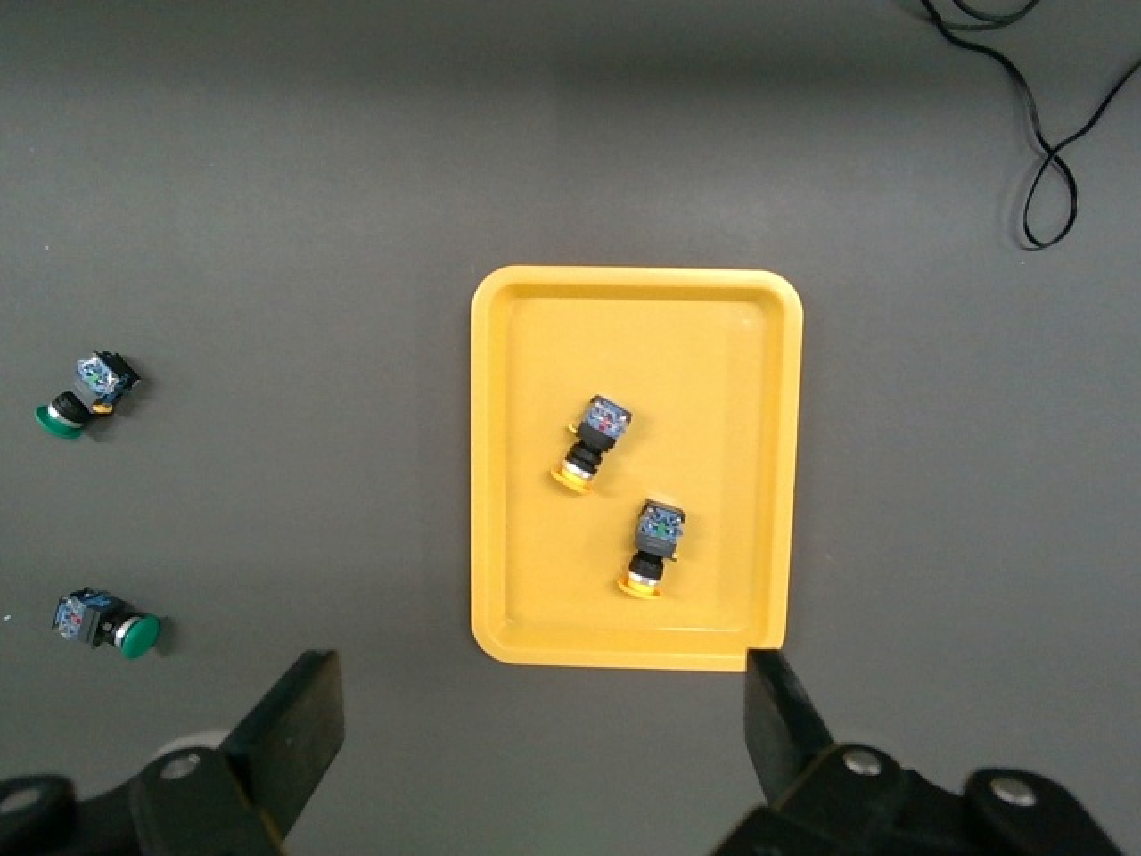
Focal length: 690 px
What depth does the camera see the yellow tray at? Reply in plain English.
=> It's about 0.579 meters away.
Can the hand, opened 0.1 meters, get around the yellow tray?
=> no
